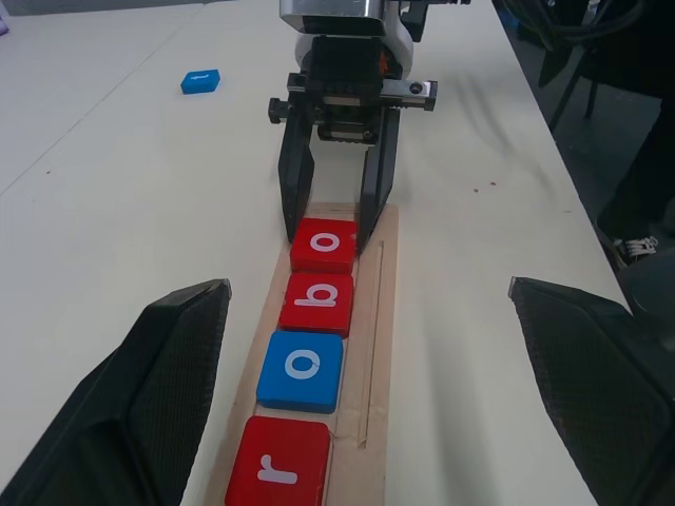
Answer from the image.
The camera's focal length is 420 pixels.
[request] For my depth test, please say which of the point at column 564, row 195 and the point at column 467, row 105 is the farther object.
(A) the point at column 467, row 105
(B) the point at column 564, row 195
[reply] A
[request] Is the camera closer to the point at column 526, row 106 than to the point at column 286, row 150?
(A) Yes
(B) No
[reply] B
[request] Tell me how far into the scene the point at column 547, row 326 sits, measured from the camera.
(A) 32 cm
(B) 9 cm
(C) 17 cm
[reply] B
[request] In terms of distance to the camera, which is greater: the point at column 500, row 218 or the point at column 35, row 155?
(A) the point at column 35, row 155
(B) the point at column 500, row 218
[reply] A
